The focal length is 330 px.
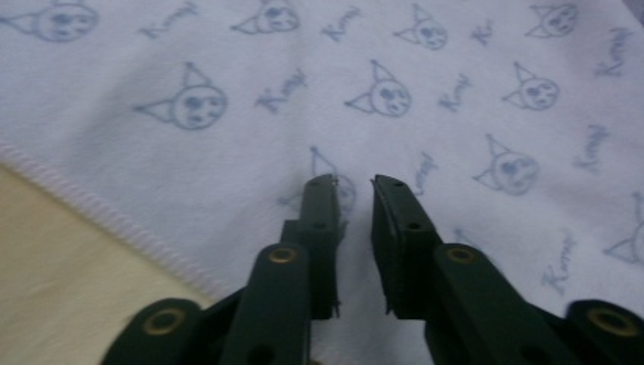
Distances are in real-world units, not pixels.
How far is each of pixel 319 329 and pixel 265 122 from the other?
0.276ft

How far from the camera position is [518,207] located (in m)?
0.167

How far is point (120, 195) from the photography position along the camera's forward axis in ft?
0.325

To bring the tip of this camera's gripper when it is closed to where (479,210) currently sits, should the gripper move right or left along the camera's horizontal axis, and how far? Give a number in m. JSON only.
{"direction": "right", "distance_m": 0.067}

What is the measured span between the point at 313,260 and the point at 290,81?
0.349 ft

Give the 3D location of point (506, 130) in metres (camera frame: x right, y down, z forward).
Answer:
(0.103, -0.030, 0.184)

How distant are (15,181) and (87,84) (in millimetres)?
42

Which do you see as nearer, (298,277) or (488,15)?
(298,277)

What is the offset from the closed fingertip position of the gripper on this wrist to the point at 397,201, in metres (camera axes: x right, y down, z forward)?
(0.011, -0.002, -0.021)

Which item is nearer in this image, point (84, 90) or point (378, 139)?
point (84, 90)

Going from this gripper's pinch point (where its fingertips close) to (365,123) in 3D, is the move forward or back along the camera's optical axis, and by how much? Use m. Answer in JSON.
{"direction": "forward", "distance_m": 0.048}

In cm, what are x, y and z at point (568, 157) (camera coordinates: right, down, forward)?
(14.0, -1.4, 18.6)

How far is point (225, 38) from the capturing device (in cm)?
15.7

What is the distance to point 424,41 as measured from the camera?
0.192 metres

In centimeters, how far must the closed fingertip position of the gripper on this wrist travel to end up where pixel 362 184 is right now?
3.1

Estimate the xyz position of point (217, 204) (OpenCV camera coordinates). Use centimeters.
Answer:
(-3.5, 0.7, 11.1)

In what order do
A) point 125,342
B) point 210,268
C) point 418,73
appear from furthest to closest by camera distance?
point 418,73
point 210,268
point 125,342

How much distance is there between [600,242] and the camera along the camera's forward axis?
0.169m

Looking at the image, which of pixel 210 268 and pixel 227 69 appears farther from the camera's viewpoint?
pixel 227 69

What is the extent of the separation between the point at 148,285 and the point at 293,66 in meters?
0.118

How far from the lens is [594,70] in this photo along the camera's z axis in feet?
0.705

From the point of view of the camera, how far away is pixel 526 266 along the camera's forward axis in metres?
0.151

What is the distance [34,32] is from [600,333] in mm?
180

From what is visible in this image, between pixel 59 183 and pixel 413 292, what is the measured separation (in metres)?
0.102

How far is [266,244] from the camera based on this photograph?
0.111 m

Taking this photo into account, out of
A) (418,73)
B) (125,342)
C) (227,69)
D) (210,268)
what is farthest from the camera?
(418,73)

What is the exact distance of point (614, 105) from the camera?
0.675 ft
